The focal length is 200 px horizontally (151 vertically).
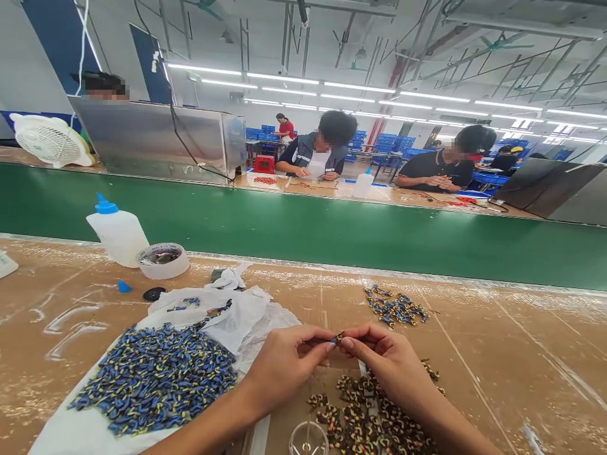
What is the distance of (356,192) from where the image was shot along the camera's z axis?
108.3cm

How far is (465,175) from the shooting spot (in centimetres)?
157.2

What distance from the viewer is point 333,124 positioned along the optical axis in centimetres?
106.9

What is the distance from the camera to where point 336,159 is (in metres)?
1.40

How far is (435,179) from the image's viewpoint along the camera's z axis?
137.0 cm

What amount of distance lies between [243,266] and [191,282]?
11.0 centimetres

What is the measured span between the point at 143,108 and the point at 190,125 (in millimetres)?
170

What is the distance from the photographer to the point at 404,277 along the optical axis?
19.75 inches

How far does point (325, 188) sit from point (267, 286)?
0.98 metres

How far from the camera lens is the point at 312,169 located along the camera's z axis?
169.4 centimetres

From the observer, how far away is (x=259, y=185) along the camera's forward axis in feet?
3.62

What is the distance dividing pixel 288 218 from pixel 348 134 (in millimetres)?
752

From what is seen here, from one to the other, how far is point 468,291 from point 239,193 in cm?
101.8

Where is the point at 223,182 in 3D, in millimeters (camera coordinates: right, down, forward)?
(-414, -310, 1020)

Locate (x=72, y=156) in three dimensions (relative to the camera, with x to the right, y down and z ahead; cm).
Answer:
(-119.7, -48.6, 101.5)

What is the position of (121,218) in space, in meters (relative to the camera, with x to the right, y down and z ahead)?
(-0.344, -0.024, 0.374)

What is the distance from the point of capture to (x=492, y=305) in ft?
1.48
